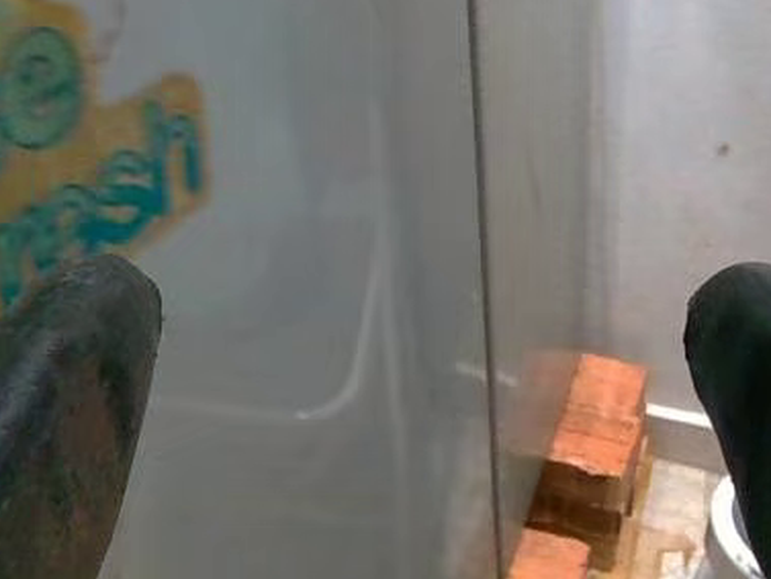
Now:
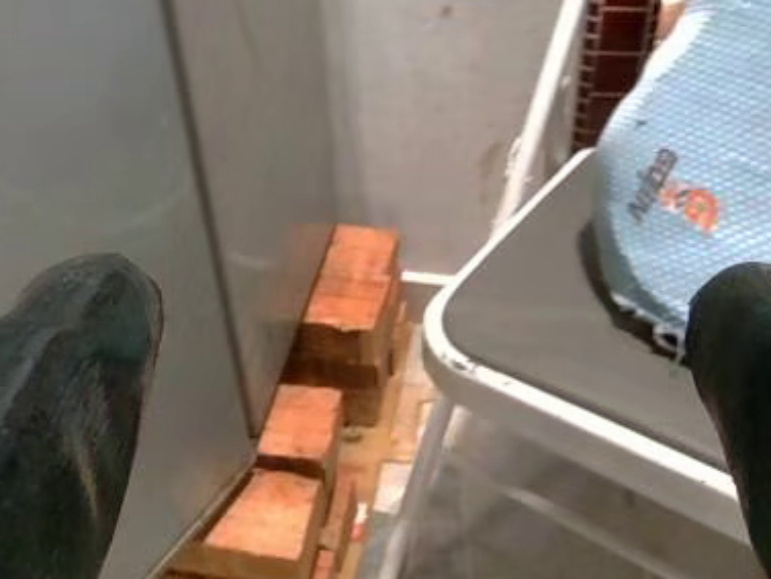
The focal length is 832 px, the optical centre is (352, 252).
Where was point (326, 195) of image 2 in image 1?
[575, 324]
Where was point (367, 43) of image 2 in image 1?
[631, 176]
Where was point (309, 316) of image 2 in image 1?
[554, 453]
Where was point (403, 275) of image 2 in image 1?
[648, 409]
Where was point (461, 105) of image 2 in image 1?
[730, 243]
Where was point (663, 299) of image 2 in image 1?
out of view
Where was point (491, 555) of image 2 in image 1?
out of view
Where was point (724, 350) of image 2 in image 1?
on the gripper
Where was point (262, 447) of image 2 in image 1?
out of view
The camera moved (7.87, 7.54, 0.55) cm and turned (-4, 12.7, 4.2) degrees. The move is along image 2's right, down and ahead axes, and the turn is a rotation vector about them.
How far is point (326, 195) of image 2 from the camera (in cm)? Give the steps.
Same point in image 1: (575, 324)
Lens distortion: small
Corrected for the turn = (575, 324) rotated by (4, -12.7, -4.2) degrees = (388, 255)
Disparity in x = 388 − 326 = 62 px
Pixels from centre = 388 − 352 = 36 px
Depth = (focal length × move right − pixels from centre × move ahead) ÷ disparity = (832 × 7.87 − 36 × 0.55) ÷ 62 = (6547.84 − 19.8) ÷ 62 = 6528.04 ÷ 62 = 105.3 cm
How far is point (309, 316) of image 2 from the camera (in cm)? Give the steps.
Same point in image 1: (554, 453)
Lens distortion: small
Corrected for the turn = (554, 453) rotated by (4, -12.7, -4.2) degrees = (376, 379)
Disparity in x = 376 − 309 = 67 px
Pixels from centre = 376 − 352 = 24 px
Depth = (focal length × move right − pixels from centre × move ahead) ÷ disparity = (832 × 7.87 − 24 × 0.55) ÷ 67 = (6547.84 − 13.2) ÷ 67 = 6534.64 ÷ 67 = 97.5 cm
